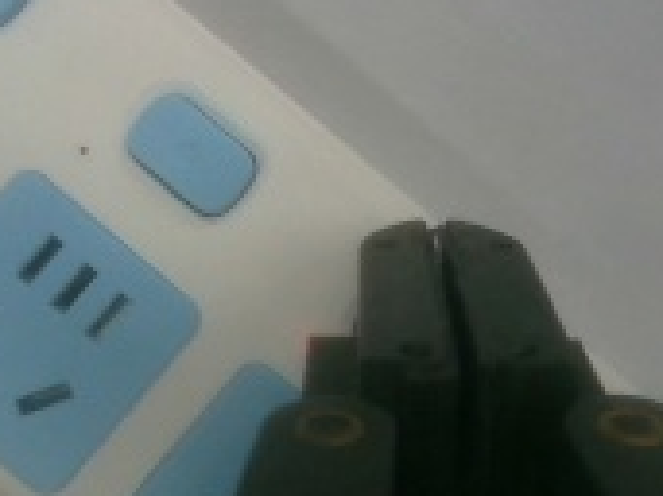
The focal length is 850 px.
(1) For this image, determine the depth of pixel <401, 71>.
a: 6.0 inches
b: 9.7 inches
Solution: a
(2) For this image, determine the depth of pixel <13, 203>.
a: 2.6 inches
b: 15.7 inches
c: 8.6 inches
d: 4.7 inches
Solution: d
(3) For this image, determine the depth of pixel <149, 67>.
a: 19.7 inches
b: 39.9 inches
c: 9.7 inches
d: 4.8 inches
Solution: d
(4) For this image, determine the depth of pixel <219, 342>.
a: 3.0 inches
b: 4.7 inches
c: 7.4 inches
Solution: b
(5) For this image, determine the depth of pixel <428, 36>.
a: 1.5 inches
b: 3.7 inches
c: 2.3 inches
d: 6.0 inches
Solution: d
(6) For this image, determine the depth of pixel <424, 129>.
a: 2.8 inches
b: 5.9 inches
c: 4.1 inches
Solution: b
